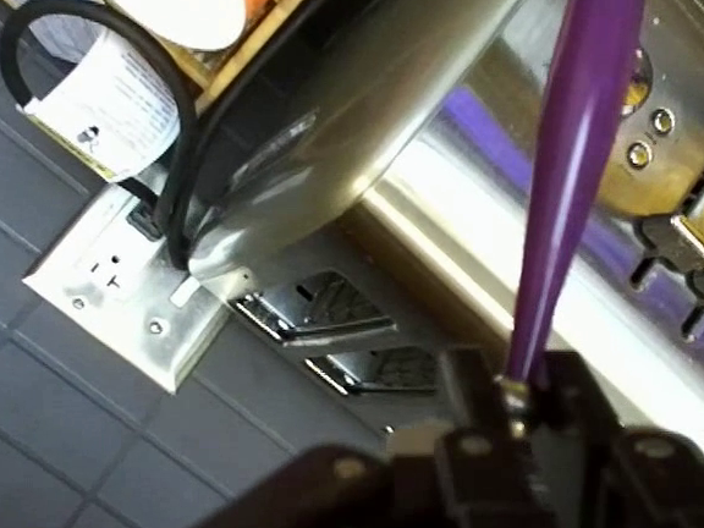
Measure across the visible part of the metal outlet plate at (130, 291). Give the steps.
True size ≈ 11.3 cm
Opposite edges: (66, 230), (210, 342)
Size in the image = sqrt((210 - 66)^2 + (342 - 230)^2) = 182 px
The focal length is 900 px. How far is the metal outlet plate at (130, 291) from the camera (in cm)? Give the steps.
Depth = focal length * true size / size in the image = 900 * 11.3 / 182 = 55.9 cm
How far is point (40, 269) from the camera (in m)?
0.54
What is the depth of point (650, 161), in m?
0.37
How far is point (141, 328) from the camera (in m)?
0.56
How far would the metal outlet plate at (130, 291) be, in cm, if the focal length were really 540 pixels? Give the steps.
Depth = focal length * true size / size in the image = 540 * 11.3 / 182 = 33.5 cm
